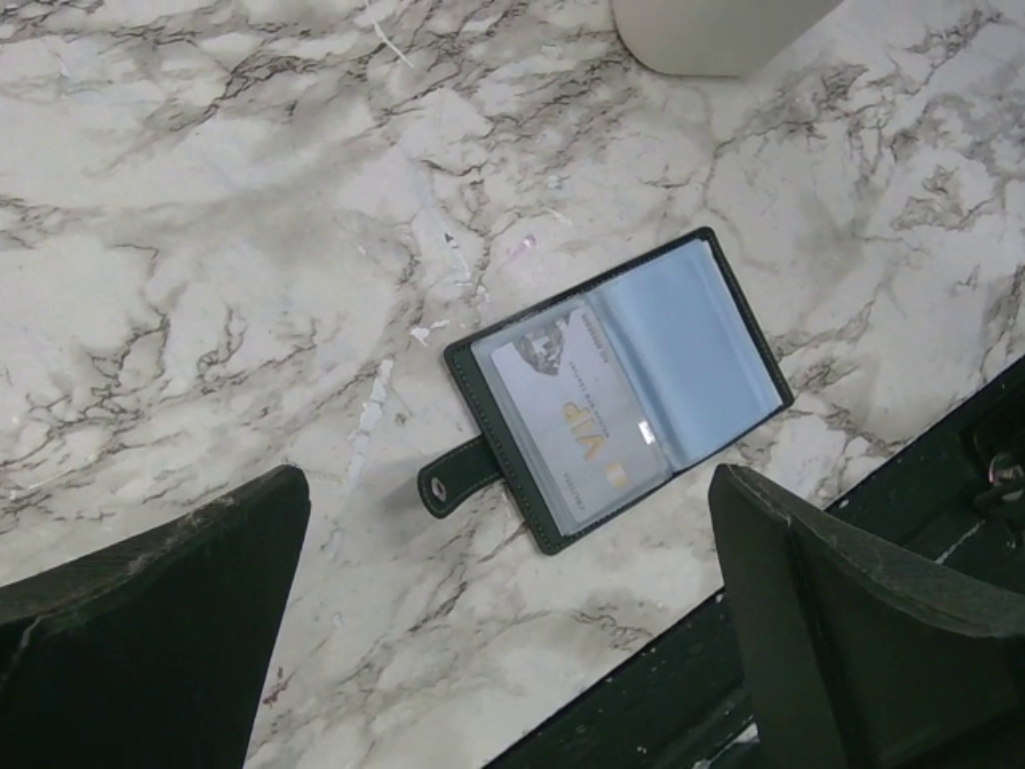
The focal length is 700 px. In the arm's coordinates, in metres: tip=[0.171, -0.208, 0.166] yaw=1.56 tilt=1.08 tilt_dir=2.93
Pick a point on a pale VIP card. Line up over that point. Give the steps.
Pale VIP card: pixel (561, 372)
Going straight down, the gripper lands at: (401, 496)
Error right in the picture ≈ 0.068 m
Error up in the picture ≈ 0.056 m
Picture right, in the arm's axes = (cos(yaw), sin(yaw)) = (cos(1.56), sin(1.56)) = (0.011, 1.000)
Picture up, in the arm's axes = (-sin(yaw), cos(yaw)) = (-1.000, 0.011)
Move = error right · picture right + error up · picture up = 0.068 · (0.011, 1.000) + 0.056 · (-1.000, 0.011) = (-0.055, 0.069) m
Goal = tip + move = (0.171, -0.208) + (-0.055, 0.069) = (0.116, -0.139) m
Distance to move = √((-0.055)² + 0.069²) = 0.088 m
Lined up to begin with (within 0.02 m)? 0.088 ≥ 0.02, so no
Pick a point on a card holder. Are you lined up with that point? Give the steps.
Card holder: pixel (622, 377)
Going straight down, the gripper lands at: (401, 496)
Error right in the picture ≈ 0.099 m
Error up in the picture ≈ 0.055 m
Picture right, in the arm's axes = (cos(yaw), sin(yaw)) = (cos(1.56), sin(1.56)) = (0.011, 1.000)
Picture up, in the arm's axes = (-sin(yaw), cos(yaw)) = (-1.000, 0.011)
Move = error right · picture right + error up · picture up = 0.099 · (0.011, 1.000) + 0.055 · (-1.000, 0.011) = (-0.054, 0.100) m
Goal = tip + move = (0.171, -0.208) + (-0.054, 0.100) = (0.117, -0.108) m
Distance to move = √((-0.054)² + 0.100²) = 0.114 m
Lined up (within 0.02 m)? 0.114 ≥ 0.02, so no
